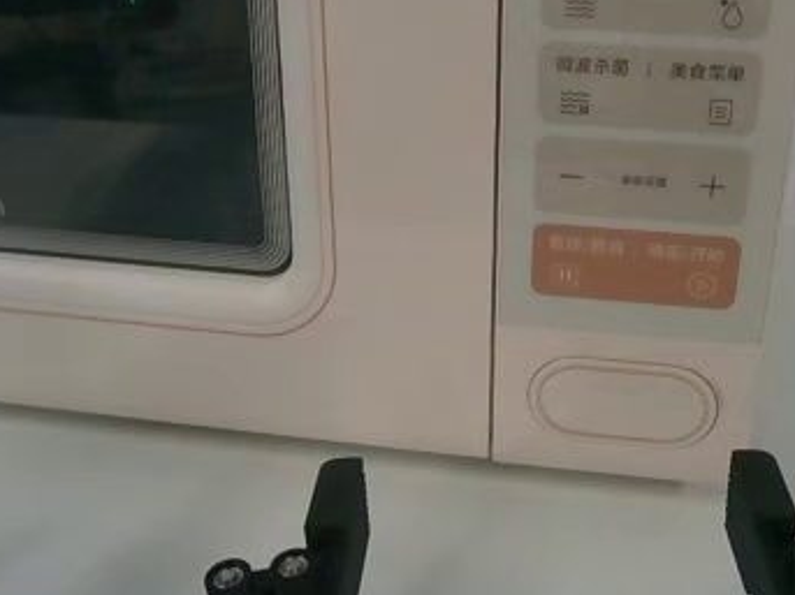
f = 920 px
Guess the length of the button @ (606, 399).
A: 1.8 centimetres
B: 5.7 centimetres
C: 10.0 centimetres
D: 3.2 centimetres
B
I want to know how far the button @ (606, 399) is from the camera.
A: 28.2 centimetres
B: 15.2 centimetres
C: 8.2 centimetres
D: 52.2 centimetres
A
